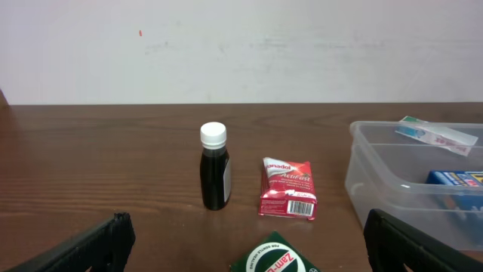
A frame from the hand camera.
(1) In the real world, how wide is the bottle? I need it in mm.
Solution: Approximately 36 millimetres
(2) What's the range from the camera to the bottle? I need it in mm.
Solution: Approximately 292 millimetres
